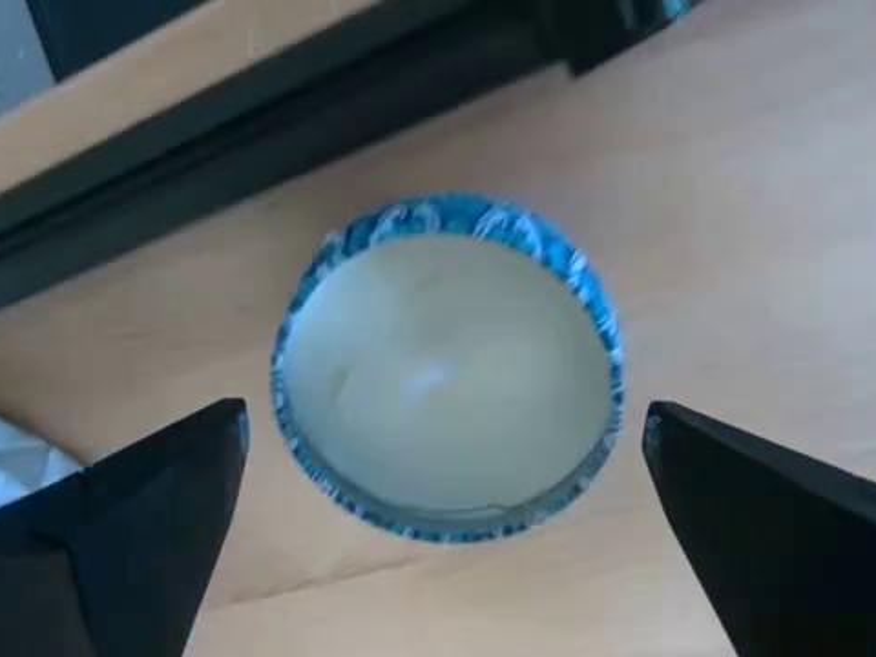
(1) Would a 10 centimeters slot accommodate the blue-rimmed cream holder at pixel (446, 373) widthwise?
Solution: yes
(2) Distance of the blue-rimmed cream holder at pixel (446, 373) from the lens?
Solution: roughly 10.3 centimeters
